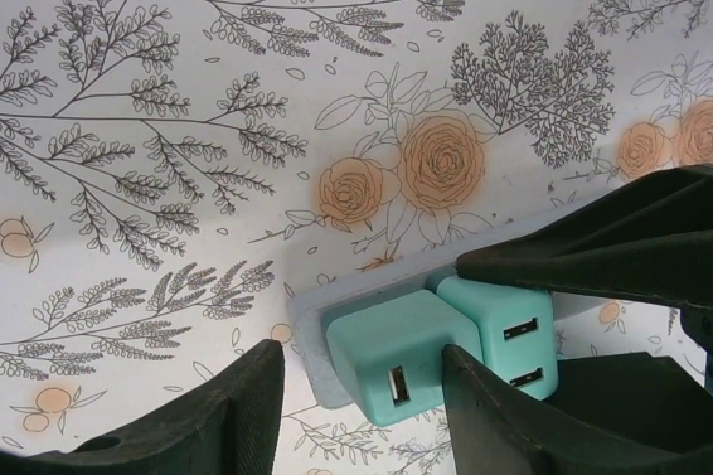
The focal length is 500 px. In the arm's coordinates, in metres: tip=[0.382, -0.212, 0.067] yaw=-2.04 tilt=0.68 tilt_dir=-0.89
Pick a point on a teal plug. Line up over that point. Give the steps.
Teal plug: pixel (384, 347)
Going straight down, the gripper lands at: (360, 352)
Error right in the image: about 0.005 m
Error up in the image: about 0.004 m
Image right, in the arm's axes = (cos(yaw), sin(yaw)) = (cos(-2.04), sin(-2.04)) = (-0.452, -0.892)
Image up, in the arm's axes = (-sin(yaw), cos(yaw)) = (0.892, -0.452)
Move = error right * image right + error up * image up = 0.005 * (-0.452, -0.892) + 0.004 * (0.892, -0.452) = (0.001, -0.006) m
Target = tip + move = (0.382, -0.212) + (0.001, -0.006) = (0.383, -0.218) m
Length of the move = sqrt(0.001^2 + (-0.006)^2) = 0.006 m
Already lined up (within 0.02 m)? 0.006 < 0.02, so yes
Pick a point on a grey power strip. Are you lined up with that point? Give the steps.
Grey power strip: pixel (313, 311)
Going straight down, the gripper lands at: (360, 352)
Error right in the image: about -0.004 m
Error up in the image: about -0.002 m
Image right, in the arm's axes = (cos(yaw), sin(yaw)) = (cos(-2.04), sin(-2.04)) = (-0.452, -0.892)
Image up, in the arm's axes = (-sin(yaw), cos(yaw)) = (0.892, -0.452)
Move = error right * image right + error up * image up = -0.004 * (-0.452, -0.892) + (-0.002) * (0.892, -0.452) = (0.000, 0.004) m
Target = tip + move = (0.382, -0.212) + (0.000, 0.004) = (0.382, -0.208) m
Length of the move = sqrt(0.000^2 + 0.004^2) = 0.004 m
Lined up (within 0.02 m)? 0.004 < 0.02, so yes
